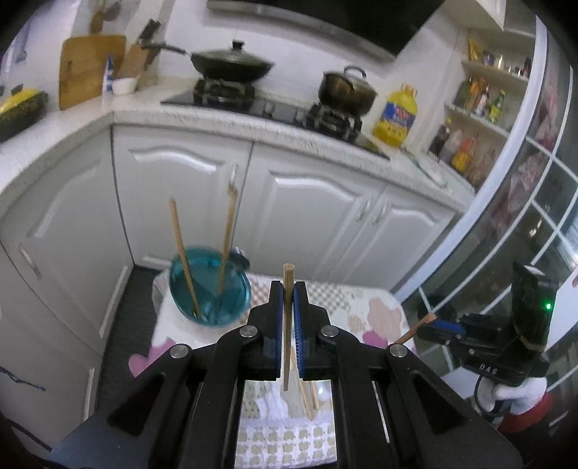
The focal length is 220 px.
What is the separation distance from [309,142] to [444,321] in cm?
50.9

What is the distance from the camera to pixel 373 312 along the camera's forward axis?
512 millimetres

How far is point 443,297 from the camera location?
1041mm

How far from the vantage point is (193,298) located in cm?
32.3

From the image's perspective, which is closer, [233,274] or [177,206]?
[233,274]

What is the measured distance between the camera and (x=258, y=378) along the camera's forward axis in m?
0.069

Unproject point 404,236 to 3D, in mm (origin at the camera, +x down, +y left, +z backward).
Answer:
(4, -509, -858)

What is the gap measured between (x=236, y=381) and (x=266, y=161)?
1.984 ft

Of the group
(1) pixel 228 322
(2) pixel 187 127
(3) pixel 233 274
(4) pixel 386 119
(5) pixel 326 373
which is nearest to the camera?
(5) pixel 326 373

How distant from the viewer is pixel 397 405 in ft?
0.148

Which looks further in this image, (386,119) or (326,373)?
(386,119)

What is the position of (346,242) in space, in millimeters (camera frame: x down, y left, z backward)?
(24, -238, -852)

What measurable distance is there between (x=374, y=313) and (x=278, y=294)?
19.28 inches

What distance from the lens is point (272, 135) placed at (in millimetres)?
529

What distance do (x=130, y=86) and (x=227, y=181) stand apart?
0.599 meters

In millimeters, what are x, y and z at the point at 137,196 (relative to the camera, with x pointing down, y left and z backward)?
(-137, 510, -632)

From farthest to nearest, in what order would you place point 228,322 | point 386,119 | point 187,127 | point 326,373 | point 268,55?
point 386,119
point 268,55
point 187,127
point 228,322
point 326,373

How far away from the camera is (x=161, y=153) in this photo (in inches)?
21.56

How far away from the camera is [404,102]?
84.3cm

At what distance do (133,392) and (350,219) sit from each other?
2.590 feet

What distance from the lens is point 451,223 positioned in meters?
0.836

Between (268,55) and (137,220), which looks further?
(268,55)

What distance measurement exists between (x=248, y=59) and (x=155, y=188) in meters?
0.529
